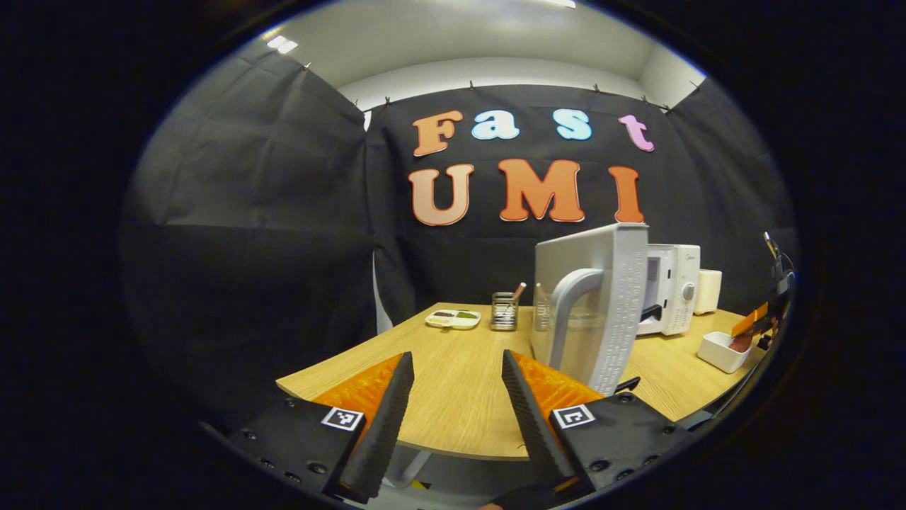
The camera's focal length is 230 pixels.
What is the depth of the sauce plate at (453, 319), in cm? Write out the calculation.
Physical size ≈ 17.0 cm
Opposite edges: (425, 319), (480, 319)
Apparent size = 480 - 425 = 55 px
Distance = focal length × physical size / apparent size = 230 × 17.0 / 55 = 71.1 cm
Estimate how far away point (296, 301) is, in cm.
63.4
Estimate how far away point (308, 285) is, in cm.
68.7
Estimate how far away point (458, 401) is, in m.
0.26
